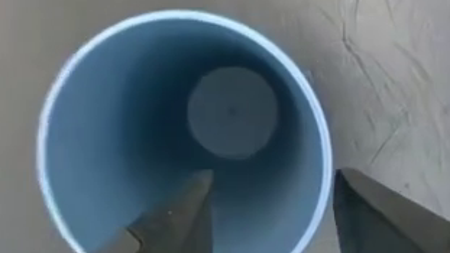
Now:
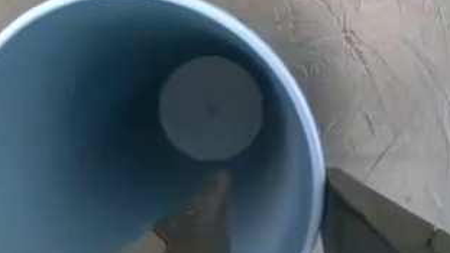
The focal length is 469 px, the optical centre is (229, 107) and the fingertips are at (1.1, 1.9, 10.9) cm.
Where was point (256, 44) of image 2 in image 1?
[271, 52]
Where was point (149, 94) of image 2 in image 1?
[179, 101]
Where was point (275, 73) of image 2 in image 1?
[289, 78]
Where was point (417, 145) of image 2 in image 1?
[412, 138]
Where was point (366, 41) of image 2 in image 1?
[363, 47]
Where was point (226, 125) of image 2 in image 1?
[246, 125]
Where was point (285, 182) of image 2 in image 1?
[298, 173]
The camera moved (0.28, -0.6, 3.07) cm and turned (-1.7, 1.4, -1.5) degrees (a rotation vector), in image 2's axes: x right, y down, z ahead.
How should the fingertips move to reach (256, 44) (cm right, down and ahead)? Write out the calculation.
Match in image 1: (271, 52)
Lens distortion: small
Without the rotation = (271, 52) rotated by (1.7, -1.4, 1.5) degrees = (261, 39)
Parallax in x = 261 - 256 = 5 px, too small to triangulate
Estimated depth ≈ 9.0 cm
Right of the camera = (x - centre x) × depth / focal length = (256 - 229) × 9.0 / 469 = 0.5 cm
Down from the camera = (y - centre y) × depth / focal length = (44 - 107) × 9.0 / 469 = -1.2 cm
From the fingertips = (right, down, depth) - fingertips = (0.5, -1.2, 9.0) - (1.1, 1.9, 10.9) = (-0.6, -3.1, -1.9) cm
If I closed now, would that point be between the fingertips? no
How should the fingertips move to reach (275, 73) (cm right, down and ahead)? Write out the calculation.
Match in image 1: (289, 78)
Lens distortion: too large to triangulate
Estimated depth ≈ 9.2 cm
Right of the camera = (x - centre x) × depth / focal length = (275 - 229) × 9.2 / 469 = 0.9 cm
Down from the camera = (y - centre y) × depth / focal length = (73 - 107) × 9.2 / 469 = -0.7 cm
From the fingertips = (right, down, depth) - fingertips = (0.9, -0.7, 9.2) - (1.1, 1.9, 10.9) = (-0.2, -2.6, -1.7) cm
If I closed now, would that point be between the fingertips? no
